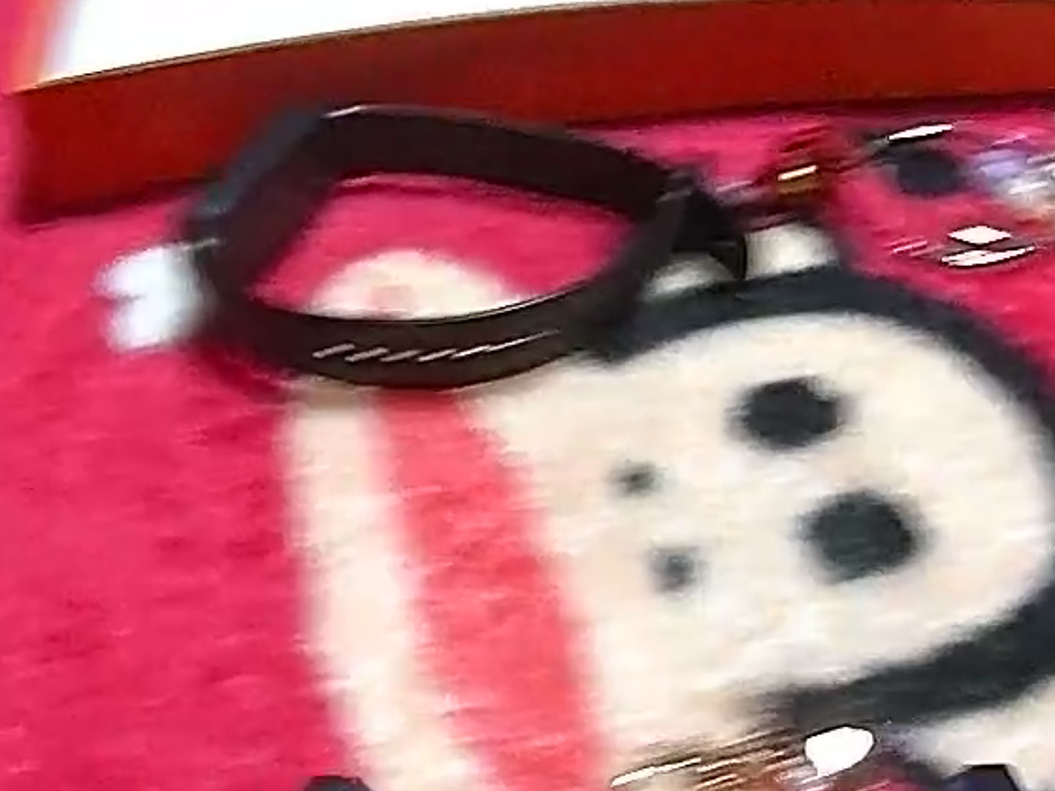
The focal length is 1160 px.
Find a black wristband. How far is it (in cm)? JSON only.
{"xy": [262, 202], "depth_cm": 20.1}
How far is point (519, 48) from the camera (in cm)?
22.7
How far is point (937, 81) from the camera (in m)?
0.263
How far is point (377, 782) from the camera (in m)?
0.148
